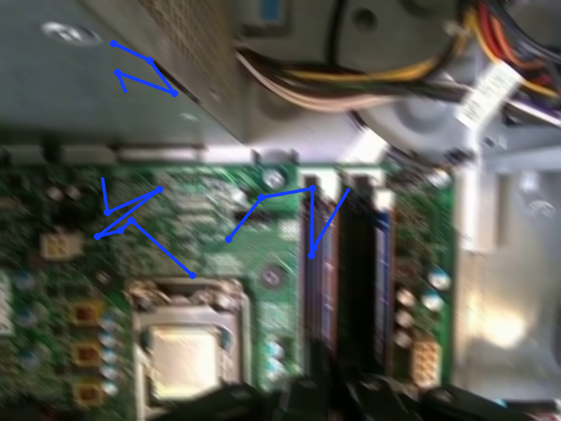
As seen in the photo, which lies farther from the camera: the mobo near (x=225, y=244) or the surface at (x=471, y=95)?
the mobo near (x=225, y=244)

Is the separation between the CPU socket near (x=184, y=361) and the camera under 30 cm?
yes

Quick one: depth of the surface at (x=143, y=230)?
18.6 cm

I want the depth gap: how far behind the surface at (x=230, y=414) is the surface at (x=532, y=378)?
10.8 cm

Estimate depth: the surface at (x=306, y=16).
18.7 cm

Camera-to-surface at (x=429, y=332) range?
18.0 cm

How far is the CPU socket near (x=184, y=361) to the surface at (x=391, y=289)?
9.6 cm

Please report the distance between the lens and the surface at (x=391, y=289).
16.2 cm

